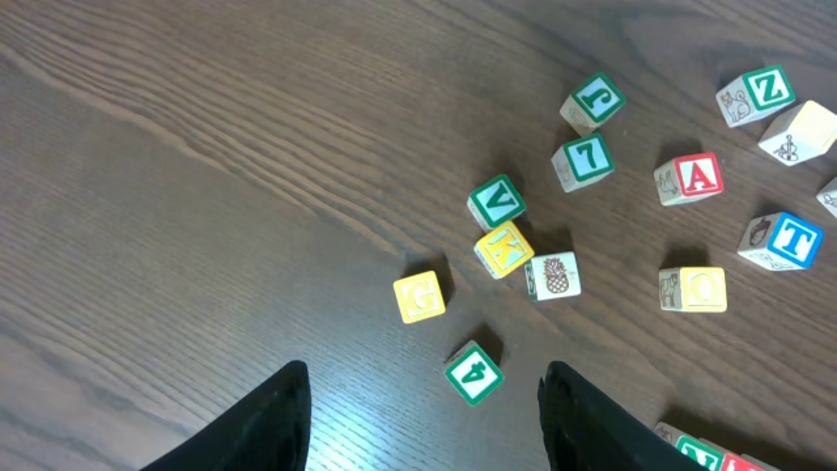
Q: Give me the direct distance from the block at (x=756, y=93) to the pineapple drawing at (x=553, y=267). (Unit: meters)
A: about 0.195 m
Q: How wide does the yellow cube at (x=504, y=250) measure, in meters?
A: about 0.032 m
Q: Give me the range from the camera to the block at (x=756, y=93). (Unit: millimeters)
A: about 302 mm
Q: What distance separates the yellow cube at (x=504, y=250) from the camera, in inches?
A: about 11.6 in
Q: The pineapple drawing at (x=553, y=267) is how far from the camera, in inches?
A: about 11.4 in
